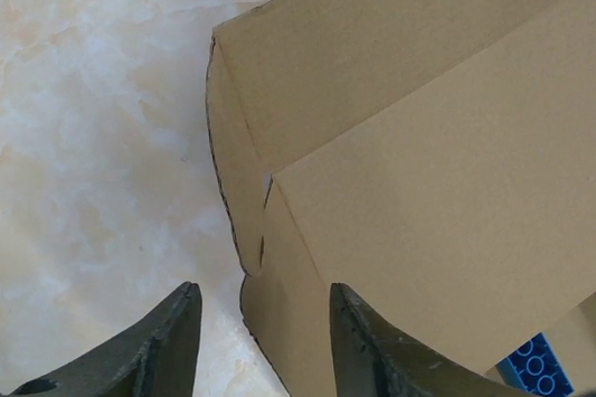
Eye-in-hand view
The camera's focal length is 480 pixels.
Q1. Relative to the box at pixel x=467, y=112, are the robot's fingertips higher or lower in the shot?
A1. Lower

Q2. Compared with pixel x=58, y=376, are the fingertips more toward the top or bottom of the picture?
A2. Top

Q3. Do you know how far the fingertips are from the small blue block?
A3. Roughly 25.3cm

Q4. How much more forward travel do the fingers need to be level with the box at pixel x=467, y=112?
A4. Roughly 8.8cm

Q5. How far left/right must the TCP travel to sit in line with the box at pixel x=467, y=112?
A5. 8.6cm right

